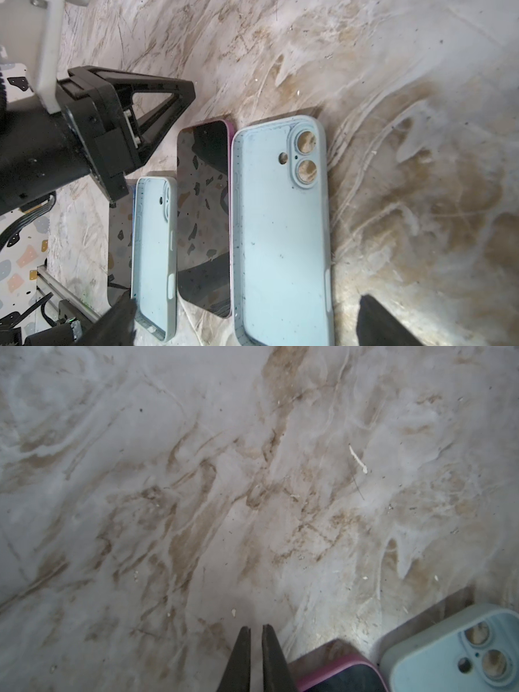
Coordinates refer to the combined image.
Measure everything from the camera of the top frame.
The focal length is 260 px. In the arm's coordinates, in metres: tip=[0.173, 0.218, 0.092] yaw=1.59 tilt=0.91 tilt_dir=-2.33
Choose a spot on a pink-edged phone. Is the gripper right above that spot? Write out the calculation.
Pink-edged phone: at (202, 222)
Spot straight below the gripper: (332, 267)
Error right in the image ≈ -0.114 m
Error up in the image ≈ 0.017 m
Image right, in the arm's axes = (cos(yaw), sin(yaw)) = (cos(1.59), sin(1.59)) = (-0.019, 1.000)
Image up, in the arm's axes = (-sin(yaw), cos(yaw)) = (-1.000, -0.019)
Move = error right × image right + error up × image up = -0.114 × (-0.019, 1.000) + 0.017 × (-1.000, -0.019) = (-0.015, -0.114) m
Goal = tip + move = (0.173, 0.218) + (-0.015, -0.114) = (0.158, 0.104) m
Distance to move = √((-0.015)² + (-0.114)²) = 0.115 m
Lined up (within 0.02 m)? 0.115 ≥ 0.02, so no
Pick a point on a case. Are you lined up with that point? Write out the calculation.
Case: at (281, 246)
Spot straight below the gripper: (332, 267)
Error right in the image ≈ -0.035 m
Error up in the image ≈ 0.007 m
Image right, in the arm's axes = (cos(yaw), sin(yaw)) = (cos(1.59), sin(1.59)) = (-0.019, 1.000)
Image up, in the arm's axes = (-sin(yaw), cos(yaw)) = (-1.000, -0.019)
Move = error right × image right + error up × image up = -0.035 × (-0.019, 1.000) + 0.007 × (-1.000, -0.019) = (-0.006, -0.035) m
Goal = tip + move = (0.173, 0.218) + (-0.006, -0.035) = (0.167, 0.183) m
Distance to move = √((-0.006)² + (-0.035)²) = 0.036 m
Lined up (within 0.02 m)? 0.036 ≥ 0.02, so no
